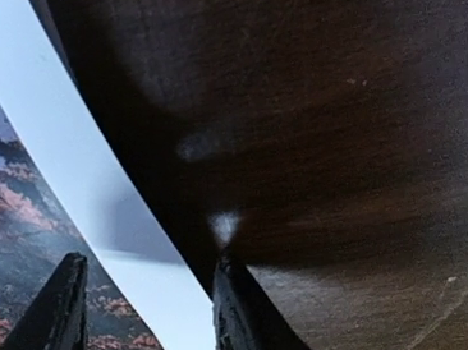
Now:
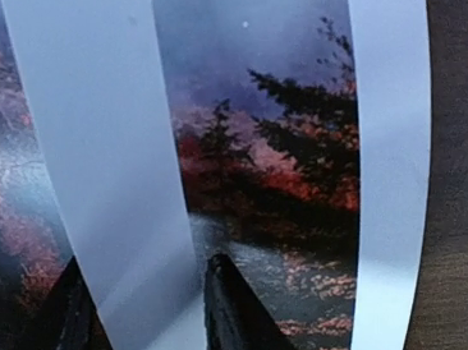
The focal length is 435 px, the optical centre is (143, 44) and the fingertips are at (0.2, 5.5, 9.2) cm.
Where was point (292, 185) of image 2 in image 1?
[38, 220]
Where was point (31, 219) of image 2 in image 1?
out of view
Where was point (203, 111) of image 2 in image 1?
out of view
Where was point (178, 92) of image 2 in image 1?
out of view
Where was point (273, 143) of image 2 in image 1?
[10, 187]
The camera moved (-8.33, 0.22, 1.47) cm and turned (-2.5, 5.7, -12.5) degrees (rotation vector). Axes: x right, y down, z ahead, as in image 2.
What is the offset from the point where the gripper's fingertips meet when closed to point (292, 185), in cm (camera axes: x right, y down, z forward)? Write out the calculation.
Match in image 1: (38, 220)
Lens distortion: too large to triangulate
Estimated depth ≈ 9.3 cm
Right of the camera ≈ 3.5 cm
Down from the camera ≈ 3.3 cm
Offset = (right, down, depth) - fingertips = (3.5, 3.3, 9.3) - (0.2, 5.5, 9.2) = (3.3, -2.2, 0.1) cm
Between the fingers? no
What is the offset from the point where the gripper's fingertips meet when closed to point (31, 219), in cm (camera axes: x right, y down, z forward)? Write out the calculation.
Match in image 1: out of view, so can't triangulate
Estimated depth ≈ 12.4 cm
Right of the camera ≈ -3.5 cm
Down from the camera ≈ 5.4 cm
Offset = (right, down, depth) - fingertips = (-3.5, 5.4, 12.4) - (0.2, 5.5, 9.2) = (-3.7, -0.1, 3.2) cm
Between the fingers? no
